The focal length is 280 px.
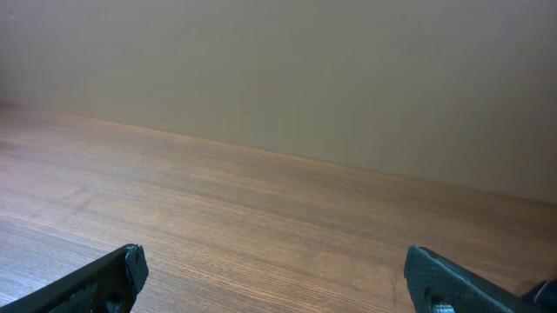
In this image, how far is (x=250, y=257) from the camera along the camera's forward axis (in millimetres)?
352

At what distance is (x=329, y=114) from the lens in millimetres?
583

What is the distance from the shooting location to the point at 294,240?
1.274 ft

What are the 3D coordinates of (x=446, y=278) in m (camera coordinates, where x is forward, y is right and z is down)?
(0.075, 0.046, 0.033)

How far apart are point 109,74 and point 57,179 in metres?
0.328

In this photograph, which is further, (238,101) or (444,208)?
(238,101)

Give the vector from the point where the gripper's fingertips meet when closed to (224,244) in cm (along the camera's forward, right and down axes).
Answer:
(27.4, -6.7, 8.2)

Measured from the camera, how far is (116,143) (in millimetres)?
620

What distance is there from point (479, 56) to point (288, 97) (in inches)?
13.50

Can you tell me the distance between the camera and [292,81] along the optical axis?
0.576 m

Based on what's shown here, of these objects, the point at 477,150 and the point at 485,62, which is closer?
the point at 485,62

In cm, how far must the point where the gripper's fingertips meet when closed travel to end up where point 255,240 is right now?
29.9

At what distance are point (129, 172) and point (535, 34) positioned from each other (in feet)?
2.353

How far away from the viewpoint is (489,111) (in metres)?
0.504

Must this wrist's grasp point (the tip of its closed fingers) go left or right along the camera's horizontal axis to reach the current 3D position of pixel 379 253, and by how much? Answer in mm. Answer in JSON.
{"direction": "right", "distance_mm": 139}

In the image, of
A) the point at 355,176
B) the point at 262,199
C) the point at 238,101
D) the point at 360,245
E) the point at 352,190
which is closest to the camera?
the point at 360,245

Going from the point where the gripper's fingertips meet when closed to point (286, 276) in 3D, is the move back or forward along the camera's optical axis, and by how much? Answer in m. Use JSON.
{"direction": "forward", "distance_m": 0.237}

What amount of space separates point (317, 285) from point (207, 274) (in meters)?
0.126

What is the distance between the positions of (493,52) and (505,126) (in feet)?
0.447

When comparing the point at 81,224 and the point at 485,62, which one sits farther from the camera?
the point at 485,62

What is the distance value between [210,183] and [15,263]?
0.874ft

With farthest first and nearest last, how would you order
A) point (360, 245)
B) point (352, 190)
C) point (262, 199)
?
1. point (352, 190)
2. point (262, 199)
3. point (360, 245)

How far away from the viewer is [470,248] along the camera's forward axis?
0.406 meters

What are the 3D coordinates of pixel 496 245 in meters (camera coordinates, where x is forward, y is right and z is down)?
(0.416, 0.328, 0.134)

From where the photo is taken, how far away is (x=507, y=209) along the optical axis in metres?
0.512

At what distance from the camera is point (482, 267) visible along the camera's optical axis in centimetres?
37.2

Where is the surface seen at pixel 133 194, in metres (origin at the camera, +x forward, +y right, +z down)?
(0.453, -0.229, 0.063)
